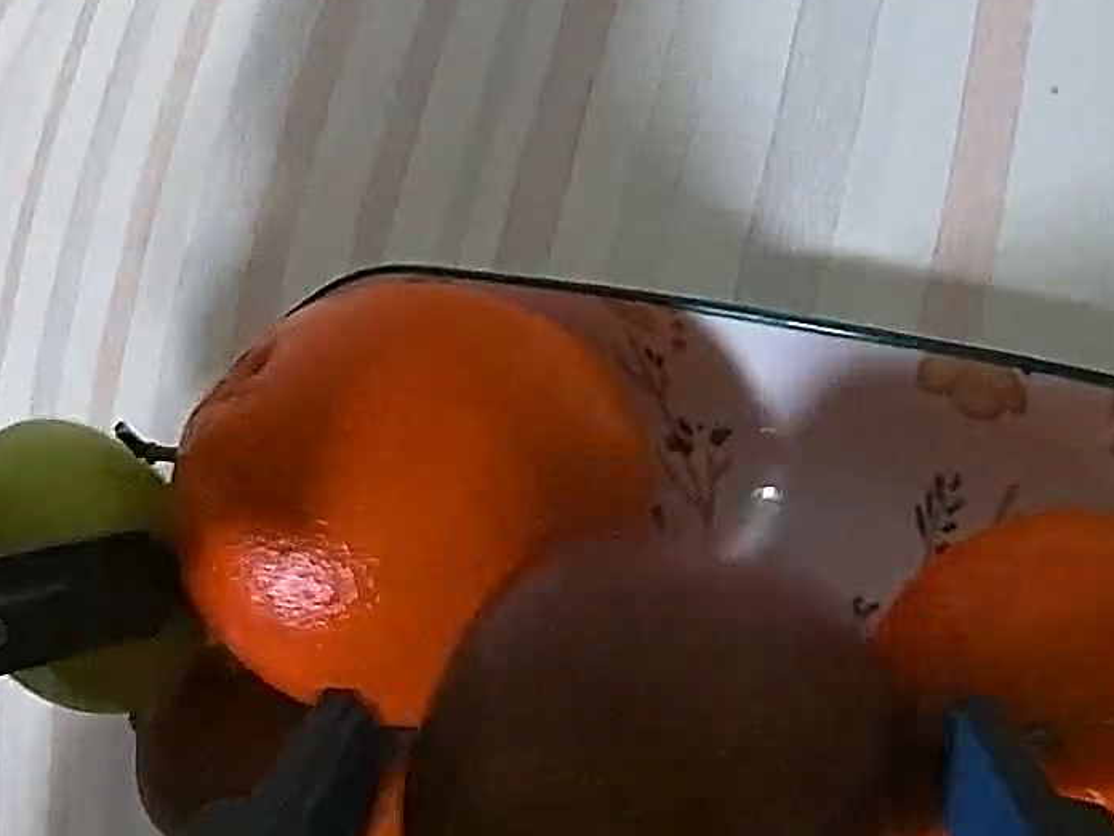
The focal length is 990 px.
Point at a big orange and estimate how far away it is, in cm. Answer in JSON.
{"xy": [407, 442], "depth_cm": 12.8}
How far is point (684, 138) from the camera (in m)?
0.192
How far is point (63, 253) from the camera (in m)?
0.278
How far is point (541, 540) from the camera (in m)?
0.130
